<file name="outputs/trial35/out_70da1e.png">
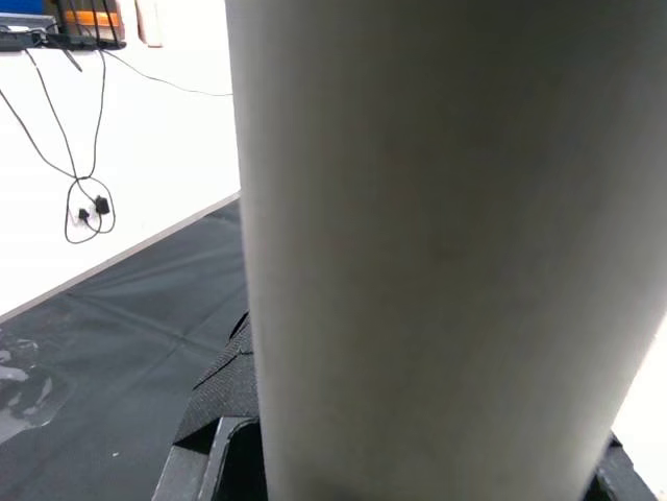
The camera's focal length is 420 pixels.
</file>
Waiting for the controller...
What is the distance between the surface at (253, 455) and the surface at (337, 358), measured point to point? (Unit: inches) Approx. 1.1 in.
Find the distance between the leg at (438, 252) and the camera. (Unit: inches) Approx. 1.7 in.
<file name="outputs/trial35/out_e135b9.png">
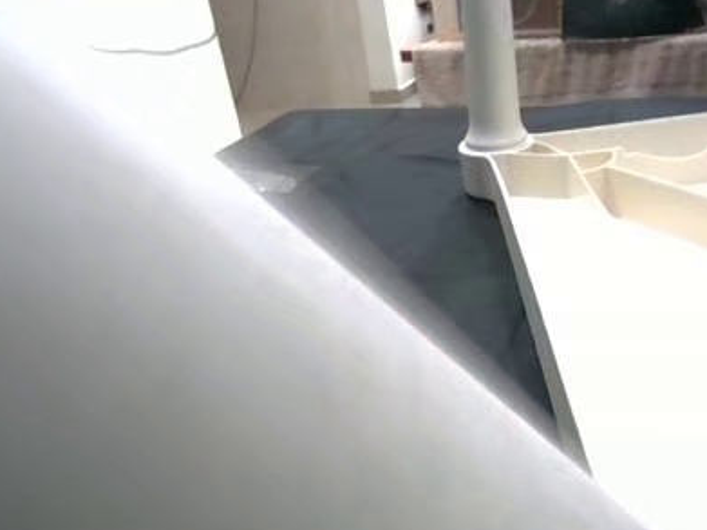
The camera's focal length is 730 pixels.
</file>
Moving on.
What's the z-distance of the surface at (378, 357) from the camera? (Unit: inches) Approx. 2.5 in.
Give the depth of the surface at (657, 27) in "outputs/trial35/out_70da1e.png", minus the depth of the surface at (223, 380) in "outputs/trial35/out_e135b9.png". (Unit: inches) -1.1 in.
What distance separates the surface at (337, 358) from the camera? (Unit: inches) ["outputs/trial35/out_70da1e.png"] Approx. 2.1 in.
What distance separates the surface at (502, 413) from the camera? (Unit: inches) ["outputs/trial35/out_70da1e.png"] Approx. 2.0 in.
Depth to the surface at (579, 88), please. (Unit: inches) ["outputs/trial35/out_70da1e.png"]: Approx. 1.4 in.
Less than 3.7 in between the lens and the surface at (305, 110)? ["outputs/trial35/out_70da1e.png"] Yes.
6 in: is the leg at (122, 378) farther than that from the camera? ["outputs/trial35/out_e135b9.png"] No.
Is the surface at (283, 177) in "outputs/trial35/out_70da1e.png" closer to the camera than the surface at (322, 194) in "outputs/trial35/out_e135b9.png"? Yes.
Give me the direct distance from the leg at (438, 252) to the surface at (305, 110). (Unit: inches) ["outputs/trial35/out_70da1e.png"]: Approx. 0.8 in.
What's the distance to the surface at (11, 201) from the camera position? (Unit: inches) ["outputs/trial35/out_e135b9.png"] Approx. 2.5 in.
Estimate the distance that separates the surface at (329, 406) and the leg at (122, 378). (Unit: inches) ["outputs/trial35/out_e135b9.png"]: Approx. 0.7 in.
